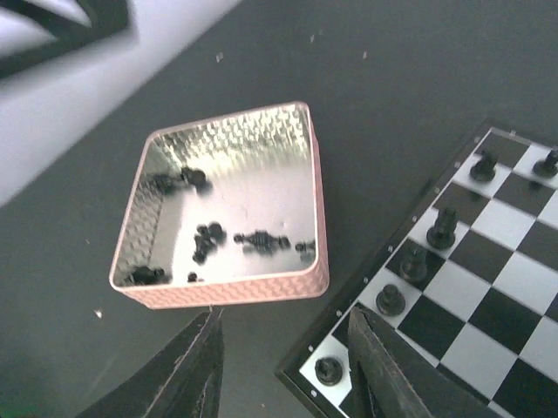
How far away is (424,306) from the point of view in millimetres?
233

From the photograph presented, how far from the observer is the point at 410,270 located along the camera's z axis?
236 mm

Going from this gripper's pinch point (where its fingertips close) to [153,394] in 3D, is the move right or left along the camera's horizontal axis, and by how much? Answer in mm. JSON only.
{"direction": "left", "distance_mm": 22}

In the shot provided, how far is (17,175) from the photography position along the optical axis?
50.4 cm

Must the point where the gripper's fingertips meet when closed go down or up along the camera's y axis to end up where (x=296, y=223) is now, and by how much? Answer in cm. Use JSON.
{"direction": "up", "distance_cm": 2.1}

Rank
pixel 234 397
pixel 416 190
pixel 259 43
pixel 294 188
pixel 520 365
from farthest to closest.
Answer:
pixel 259 43 > pixel 294 188 > pixel 416 190 > pixel 234 397 > pixel 520 365

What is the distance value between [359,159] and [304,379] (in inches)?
7.96

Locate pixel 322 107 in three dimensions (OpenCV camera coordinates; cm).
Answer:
(5.2, -11.5, 38.2)

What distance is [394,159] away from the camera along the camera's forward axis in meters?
0.32

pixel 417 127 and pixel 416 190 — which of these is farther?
pixel 417 127

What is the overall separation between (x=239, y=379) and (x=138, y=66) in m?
0.52

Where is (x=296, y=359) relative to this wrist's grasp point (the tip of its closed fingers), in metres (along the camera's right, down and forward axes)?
(0.012, 0.071, 0.142)

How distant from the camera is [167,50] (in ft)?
1.92

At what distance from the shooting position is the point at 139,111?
47.8 cm

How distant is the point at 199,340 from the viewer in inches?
2.84

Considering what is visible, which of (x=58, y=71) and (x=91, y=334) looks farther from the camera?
(x=58, y=71)

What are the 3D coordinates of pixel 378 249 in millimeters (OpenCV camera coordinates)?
(80, 31, 265)

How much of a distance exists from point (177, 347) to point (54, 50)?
0.10 metres

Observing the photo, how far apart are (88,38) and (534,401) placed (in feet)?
0.91

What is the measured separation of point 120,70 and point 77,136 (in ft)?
0.41

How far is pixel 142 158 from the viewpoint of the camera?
1.124ft

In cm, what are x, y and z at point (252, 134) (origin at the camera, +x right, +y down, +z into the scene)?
(-2.4, -7.9, 35.7)

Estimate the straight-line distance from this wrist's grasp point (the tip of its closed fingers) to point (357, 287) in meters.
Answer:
0.17

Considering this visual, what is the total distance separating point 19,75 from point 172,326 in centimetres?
23.7

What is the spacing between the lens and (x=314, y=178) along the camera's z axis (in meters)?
0.27

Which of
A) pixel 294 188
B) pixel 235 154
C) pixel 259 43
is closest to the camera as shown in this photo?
pixel 294 188

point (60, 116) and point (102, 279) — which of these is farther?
point (60, 116)
